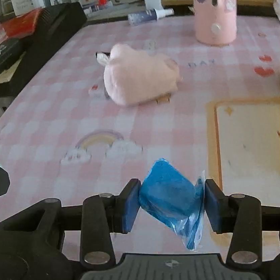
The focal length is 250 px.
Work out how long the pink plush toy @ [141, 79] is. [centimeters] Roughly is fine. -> 11
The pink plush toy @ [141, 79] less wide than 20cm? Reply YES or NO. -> YES
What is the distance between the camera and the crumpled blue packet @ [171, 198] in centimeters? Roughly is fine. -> 12
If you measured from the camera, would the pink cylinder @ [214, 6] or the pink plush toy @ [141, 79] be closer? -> pink plush toy
